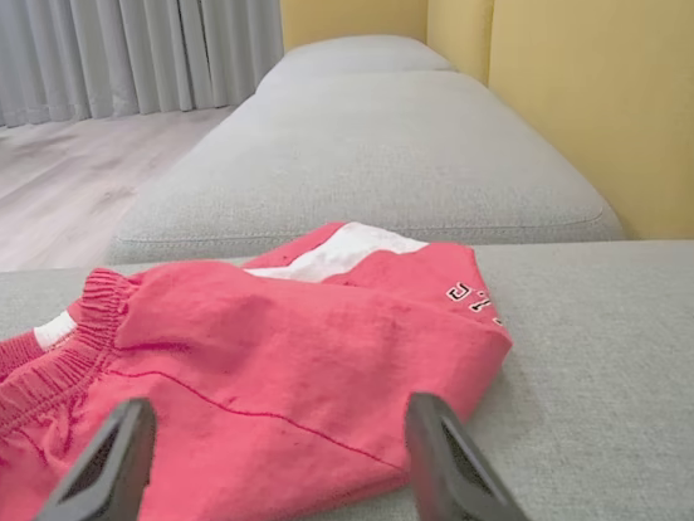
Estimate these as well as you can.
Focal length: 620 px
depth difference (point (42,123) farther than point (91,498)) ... 3615 millimeters
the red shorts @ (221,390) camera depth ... 232 millimeters
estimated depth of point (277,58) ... 3646 millimeters
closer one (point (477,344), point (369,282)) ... point (477,344)
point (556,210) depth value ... 657 millimeters
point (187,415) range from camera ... 221 millimeters
